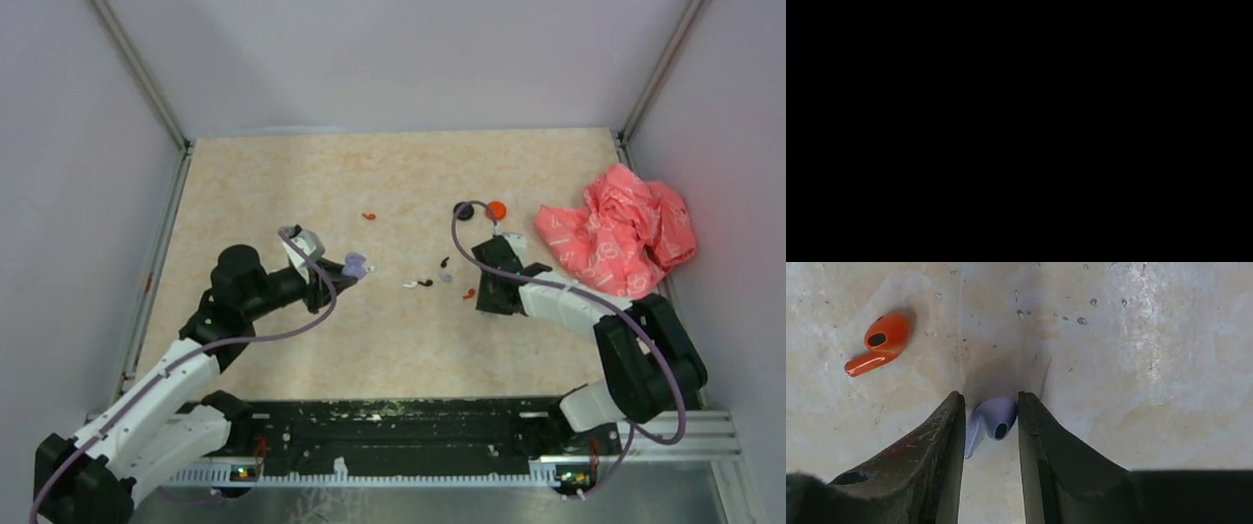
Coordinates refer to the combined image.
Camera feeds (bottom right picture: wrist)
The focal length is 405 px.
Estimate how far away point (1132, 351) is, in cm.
14.1
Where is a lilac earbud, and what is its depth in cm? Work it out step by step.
Position in the image: (995, 418)
Endpoints: (977, 405), (997, 440)
Size in the image = sqrt((997 - 977)^2 + (440 - 405)^2) = 40 px
True size ≈ 1.5 cm
Distance from the camera = focal length * true size / size in the image = 405 * 1.5 / 40 = 15.2 cm
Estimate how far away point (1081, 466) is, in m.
0.08
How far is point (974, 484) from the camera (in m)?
0.17
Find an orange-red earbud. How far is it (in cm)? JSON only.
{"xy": [878, 344], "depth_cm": 13.1}
